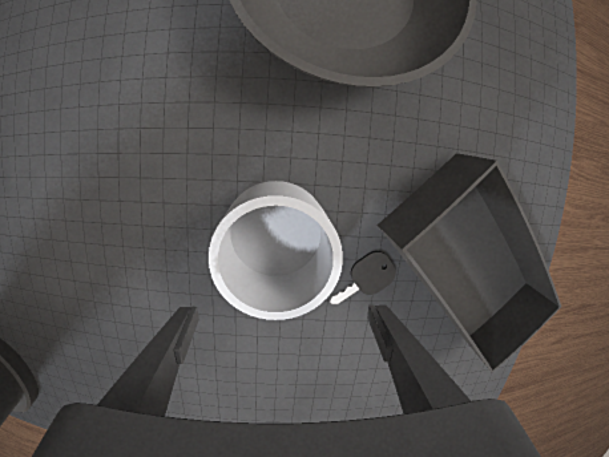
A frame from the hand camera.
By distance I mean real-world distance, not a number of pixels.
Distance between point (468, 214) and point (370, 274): 0.079 meters
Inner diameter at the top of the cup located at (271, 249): 0.054 meters
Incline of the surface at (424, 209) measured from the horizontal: 90 degrees
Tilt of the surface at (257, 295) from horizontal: 90 degrees
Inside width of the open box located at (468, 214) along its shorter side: 0.067 meters
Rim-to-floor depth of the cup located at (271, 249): 0.043 meters
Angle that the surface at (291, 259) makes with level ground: 0 degrees
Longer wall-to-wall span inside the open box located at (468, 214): 0.127 meters
